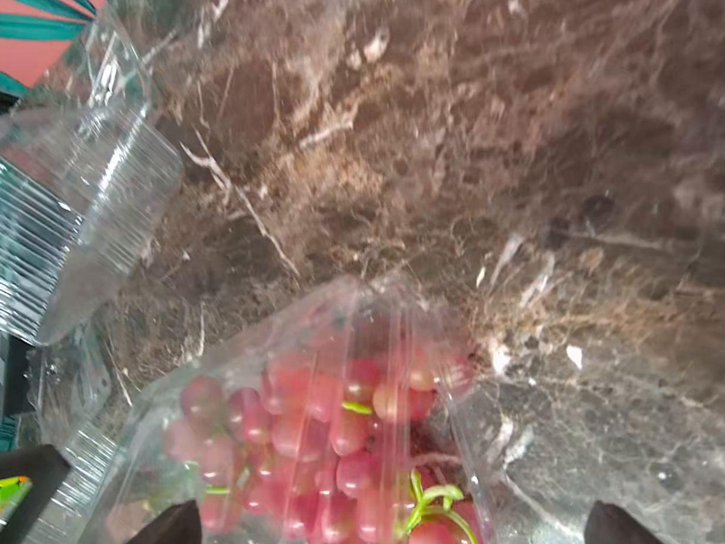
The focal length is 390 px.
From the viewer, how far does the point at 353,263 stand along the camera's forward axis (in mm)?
223

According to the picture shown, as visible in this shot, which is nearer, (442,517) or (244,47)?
(442,517)

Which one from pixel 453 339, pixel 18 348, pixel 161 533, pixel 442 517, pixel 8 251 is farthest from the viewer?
pixel 18 348

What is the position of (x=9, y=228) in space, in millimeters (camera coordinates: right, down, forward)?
(-210, -23, 252)

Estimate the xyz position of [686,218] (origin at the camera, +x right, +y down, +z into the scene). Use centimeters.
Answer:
(11.5, -1.7, 13.3)

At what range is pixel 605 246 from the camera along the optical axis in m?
0.147

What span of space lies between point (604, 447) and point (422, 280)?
0.101 metres

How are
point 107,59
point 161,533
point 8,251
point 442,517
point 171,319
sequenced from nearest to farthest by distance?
point 161,533, point 442,517, point 8,251, point 171,319, point 107,59

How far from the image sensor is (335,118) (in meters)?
0.237

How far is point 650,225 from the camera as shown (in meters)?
0.139

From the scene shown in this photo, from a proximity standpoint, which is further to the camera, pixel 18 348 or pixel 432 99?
pixel 18 348

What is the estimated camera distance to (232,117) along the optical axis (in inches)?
11.75

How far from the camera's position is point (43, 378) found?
19.73 inches

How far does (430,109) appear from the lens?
0.651 feet

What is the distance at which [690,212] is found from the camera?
13.2cm

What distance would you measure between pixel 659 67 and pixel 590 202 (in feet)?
0.161

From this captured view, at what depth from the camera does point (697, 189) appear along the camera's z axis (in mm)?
131

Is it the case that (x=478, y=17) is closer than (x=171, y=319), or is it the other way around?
(x=478, y=17)

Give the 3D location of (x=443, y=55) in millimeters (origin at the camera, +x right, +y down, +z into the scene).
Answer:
(40, -97, 196)

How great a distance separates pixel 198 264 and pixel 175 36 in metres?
0.181

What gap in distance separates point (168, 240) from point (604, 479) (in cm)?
34.3

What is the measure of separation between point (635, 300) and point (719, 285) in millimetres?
25

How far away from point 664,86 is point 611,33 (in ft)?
0.095
